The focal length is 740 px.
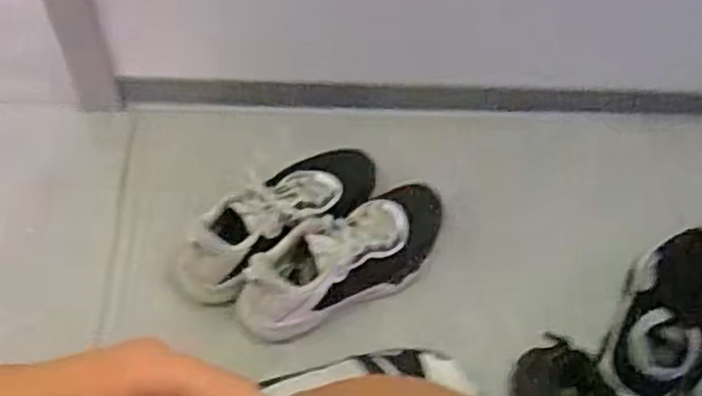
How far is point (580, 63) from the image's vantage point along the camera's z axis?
1.08 m

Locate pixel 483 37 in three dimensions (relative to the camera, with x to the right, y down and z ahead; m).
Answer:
(0.185, -0.223, 1.027)

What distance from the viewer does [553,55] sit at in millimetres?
1065

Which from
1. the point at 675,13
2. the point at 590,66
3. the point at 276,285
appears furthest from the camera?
the point at 590,66

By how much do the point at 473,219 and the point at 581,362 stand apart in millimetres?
314

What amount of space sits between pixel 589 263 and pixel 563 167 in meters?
0.15

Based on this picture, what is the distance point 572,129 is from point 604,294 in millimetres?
258

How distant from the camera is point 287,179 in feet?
3.33

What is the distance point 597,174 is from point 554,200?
0.08m

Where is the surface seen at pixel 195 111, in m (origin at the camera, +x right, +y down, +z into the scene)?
(-0.238, -0.132, 1.127)

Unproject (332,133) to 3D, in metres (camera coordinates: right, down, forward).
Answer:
(-0.028, -0.098, 1.128)

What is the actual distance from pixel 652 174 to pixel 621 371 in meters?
0.35

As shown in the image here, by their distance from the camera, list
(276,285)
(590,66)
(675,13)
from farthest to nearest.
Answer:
(590,66), (675,13), (276,285)

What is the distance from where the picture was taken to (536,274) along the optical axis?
3.695 feet

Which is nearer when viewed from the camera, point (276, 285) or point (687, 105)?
point (276, 285)

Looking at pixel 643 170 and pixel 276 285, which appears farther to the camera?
pixel 643 170

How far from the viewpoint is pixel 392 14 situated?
0.97m

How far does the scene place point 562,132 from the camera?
45.45 inches

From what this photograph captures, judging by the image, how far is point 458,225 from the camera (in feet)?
3.69

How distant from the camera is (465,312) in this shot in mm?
1134

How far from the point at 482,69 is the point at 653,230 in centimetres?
35.1

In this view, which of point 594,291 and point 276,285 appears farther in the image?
point 594,291

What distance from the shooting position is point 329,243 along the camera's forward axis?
0.93 m
